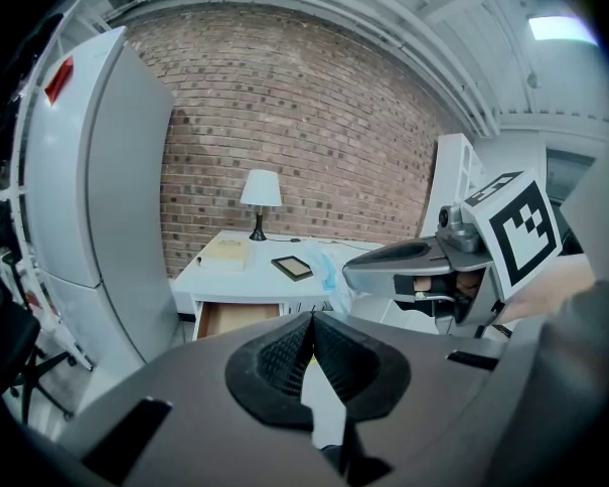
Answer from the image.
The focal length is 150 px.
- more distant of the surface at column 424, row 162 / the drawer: The surface at column 424, row 162.
